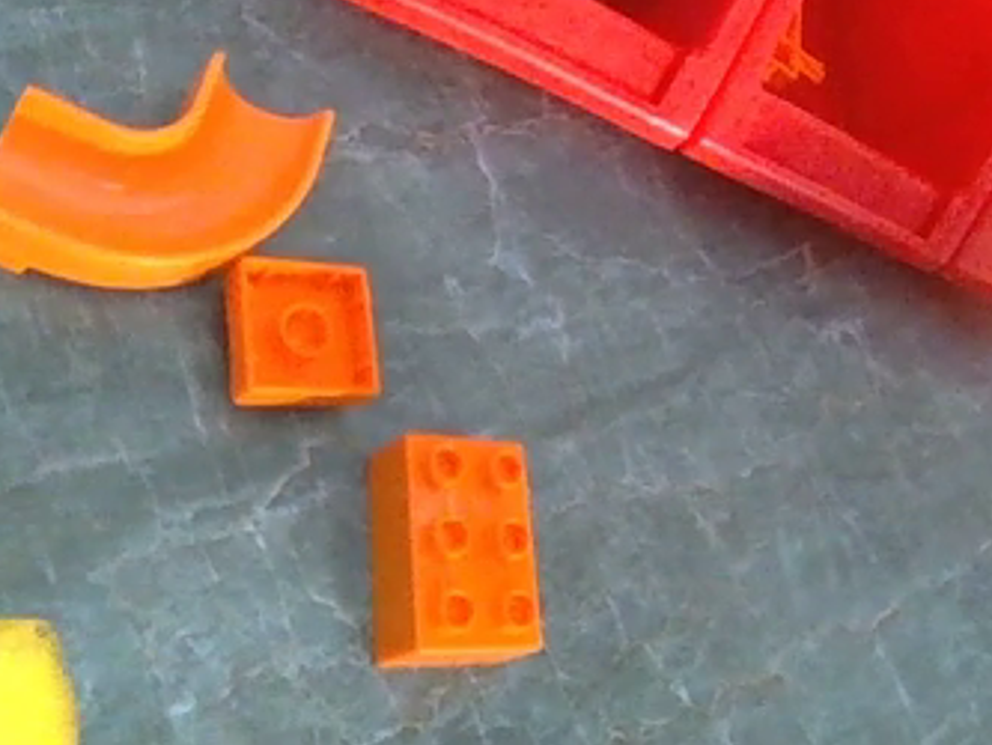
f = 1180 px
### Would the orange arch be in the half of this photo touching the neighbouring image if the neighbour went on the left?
yes

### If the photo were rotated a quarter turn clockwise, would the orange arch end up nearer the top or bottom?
top

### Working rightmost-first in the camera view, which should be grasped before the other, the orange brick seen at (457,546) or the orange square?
the orange brick

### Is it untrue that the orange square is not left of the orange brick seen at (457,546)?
yes

